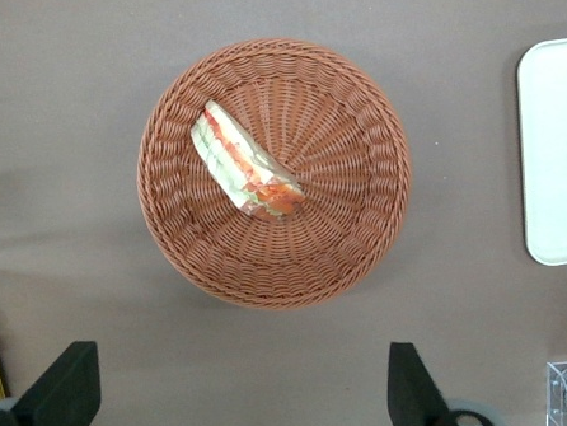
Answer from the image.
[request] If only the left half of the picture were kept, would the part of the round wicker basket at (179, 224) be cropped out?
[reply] No.
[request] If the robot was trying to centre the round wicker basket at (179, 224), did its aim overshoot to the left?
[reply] No.
